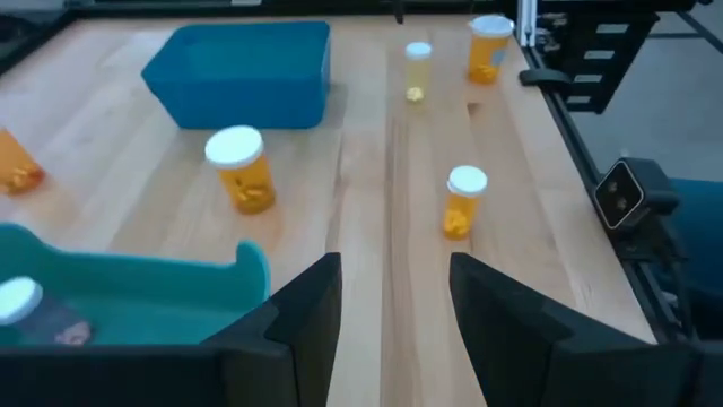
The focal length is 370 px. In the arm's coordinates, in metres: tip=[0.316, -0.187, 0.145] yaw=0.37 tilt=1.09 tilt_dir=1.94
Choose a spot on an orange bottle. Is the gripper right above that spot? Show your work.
Orange bottle: pixel (20, 171)
Spot straight below the gripper: (379, 406)
Error right in the image ≈ -0.337 m
Error up in the image ≈ 0.197 m
Image right, in the arm's axes = (cos(yaw), sin(yaw)) = (cos(0.37), sin(0.37)) = (0.932, 0.362)
Image up, in the arm's axes = (-sin(yaw), cos(yaw)) = (-0.362, 0.932)
Move = error right × image right + error up × image up = -0.337 × (0.932, 0.362) + 0.197 × (-0.362, 0.932) = (-0.385, 0.062) m
New position = tip + move = (0.316, -0.187) + (-0.385, 0.062) = (-0.069, -0.125) m
Length of the move = √((-0.385)² + 0.062²) = 0.390 m
Lined up (within 0.02 m)? 0.390 ≥ 0.02, so no
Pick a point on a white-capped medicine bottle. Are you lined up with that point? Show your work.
White-capped medicine bottle: pixel (418, 51)
Spot straight below the gripper: (379, 406)
Error right in the image ≈ 0.047 m
Error up in the image ≈ 0.322 m
Image right, in the arm's axes = (cos(yaw), sin(yaw)) = (cos(0.37), sin(0.37)) = (0.932, 0.362)
Image up, in the arm's axes = (-sin(yaw), cos(yaw)) = (-0.362, 0.932)
Move = error right × image right + error up × image up = 0.047 × (0.932, 0.362) + 0.322 × (-0.362, 0.932) = (-0.073, 0.317) m
New position = tip + move = (0.316, -0.187) + (-0.073, 0.317) = (0.243, 0.130) m
Length of the move = √((-0.073)² + 0.317²) = 0.325 m
Lined up (within 0.02 m)? 0.325 ≥ 0.02, so no
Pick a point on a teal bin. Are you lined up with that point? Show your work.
Teal bin: pixel (151, 301)
Spot straight below the gripper: (379, 406)
Error right in the image ≈ -0.165 m
Error up in the image ≈ 0.067 m
Image right, in the arm's axes = (cos(yaw), sin(yaw)) = (cos(0.37), sin(0.37)) = (0.932, 0.362)
Image up, in the arm's axes = (-sin(yaw), cos(yaw)) = (-0.362, 0.932)
Move = error right × image right + error up × image up = -0.165 × (0.932, 0.362) + 0.067 × (-0.362, 0.932) = (-0.178, 0.003) m
New position = tip + move = (0.316, -0.187) + (-0.178, 0.003) = (0.138, -0.184) m
Length of the move = √((-0.178)² + 0.003²) = 0.178 m
Lined up (within 0.02 m)? 0.178 ≥ 0.02, so no
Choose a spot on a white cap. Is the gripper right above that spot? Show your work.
White cap: pixel (234, 146)
Spot straight below the gripper: (379, 406)
Error right in the image ≈ -0.112 m
Error up in the image ≈ 0.168 m
Image right, in the arm's axes = (cos(yaw), sin(yaw)) = (cos(0.37), sin(0.37)) = (0.932, 0.362)
Image up, in the arm's axes = (-sin(yaw), cos(yaw)) = (-0.362, 0.932)
Move = error right × image right + error up × image up = -0.112 × (0.932, 0.362) + 0.168 × (-0.362, 0.932) = (-0.165, 0.116) m
New position = tip + move = (0.316, -0.187) + (-0.165, 0.116) = (0.151, -0.071) m
Length of the move = √((-0.165)² + 0.116²) = 0.202 m
Lined up (within 0.02 m)? 0.202 ≥ 0.02, so no
